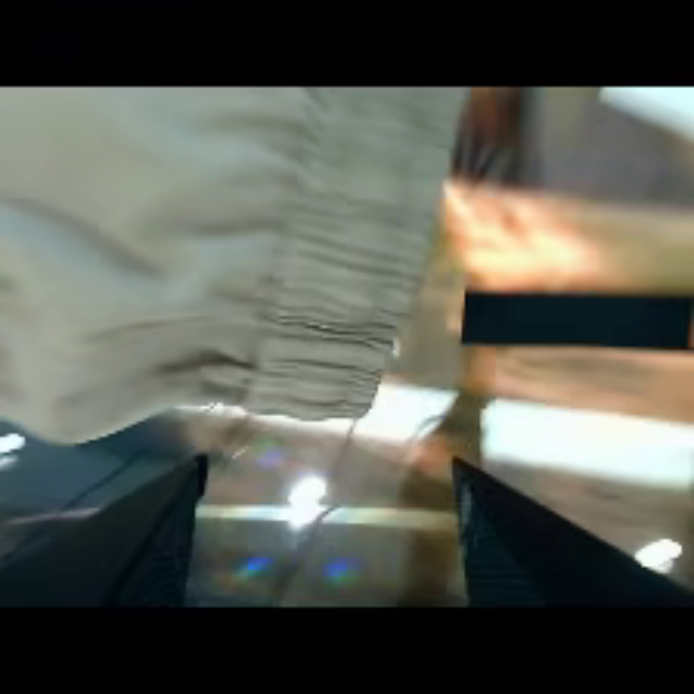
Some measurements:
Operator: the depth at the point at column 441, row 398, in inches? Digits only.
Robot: 12.1
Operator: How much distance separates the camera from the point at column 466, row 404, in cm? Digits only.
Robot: 30.6
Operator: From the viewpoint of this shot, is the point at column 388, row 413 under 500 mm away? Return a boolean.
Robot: True
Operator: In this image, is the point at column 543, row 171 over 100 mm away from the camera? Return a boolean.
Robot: True
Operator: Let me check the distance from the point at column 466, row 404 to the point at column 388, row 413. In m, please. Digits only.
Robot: 0.034
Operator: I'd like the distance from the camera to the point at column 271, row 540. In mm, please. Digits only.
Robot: 344
